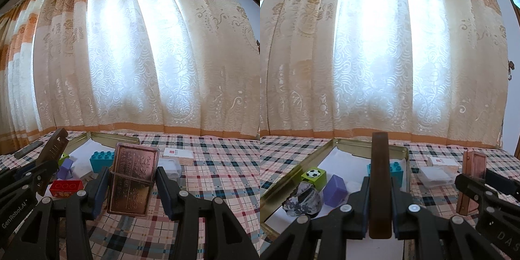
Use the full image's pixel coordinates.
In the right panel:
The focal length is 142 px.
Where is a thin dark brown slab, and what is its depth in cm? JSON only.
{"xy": [380, 162], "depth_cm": 11.8}
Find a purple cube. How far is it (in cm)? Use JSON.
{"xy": [335, 192], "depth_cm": 19.2}
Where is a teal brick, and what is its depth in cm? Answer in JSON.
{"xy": [397, 172], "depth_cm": 25.0}
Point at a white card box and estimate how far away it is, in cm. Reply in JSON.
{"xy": [442, 161], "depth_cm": 34.1}
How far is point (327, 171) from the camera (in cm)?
29.2
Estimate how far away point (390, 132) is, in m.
0.51
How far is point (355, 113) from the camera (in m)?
0.49
